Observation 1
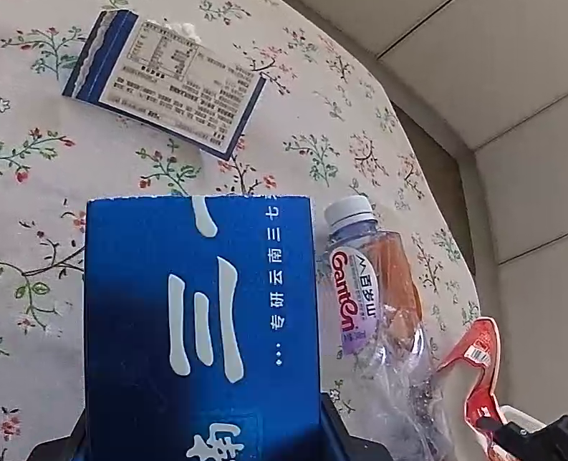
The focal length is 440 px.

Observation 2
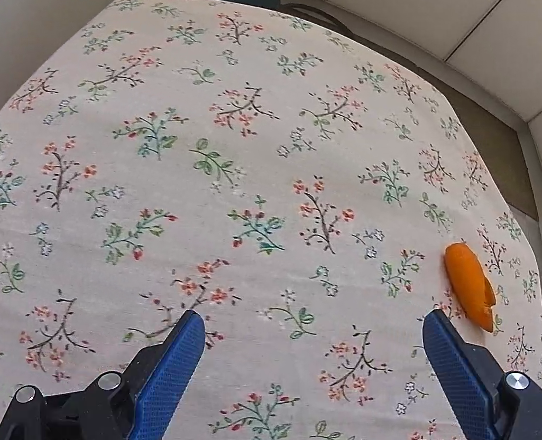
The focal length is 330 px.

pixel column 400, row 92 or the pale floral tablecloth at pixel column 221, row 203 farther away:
Pixel column 400, row 92
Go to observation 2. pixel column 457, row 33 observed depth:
694 mm
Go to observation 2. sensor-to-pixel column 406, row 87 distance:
333 mm
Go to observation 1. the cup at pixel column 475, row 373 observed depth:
269 mm
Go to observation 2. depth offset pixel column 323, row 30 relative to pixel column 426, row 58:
-486 mm
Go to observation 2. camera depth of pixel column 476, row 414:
59 mm
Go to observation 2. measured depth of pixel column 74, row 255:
184 mm
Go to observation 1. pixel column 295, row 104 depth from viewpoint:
341 mm
